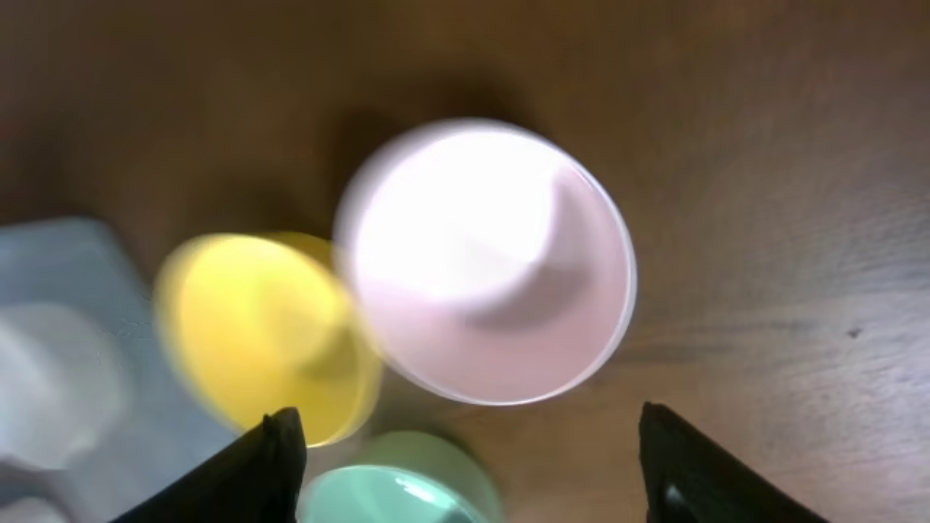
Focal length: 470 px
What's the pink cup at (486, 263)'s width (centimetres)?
About 12.9 centimetres across.
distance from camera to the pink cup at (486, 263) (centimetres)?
It's about 25.0 centimetres away.
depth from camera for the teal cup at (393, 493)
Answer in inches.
Somewhere near 12.6 inches.
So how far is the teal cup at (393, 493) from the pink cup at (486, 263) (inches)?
Roughly 7.1 inches.
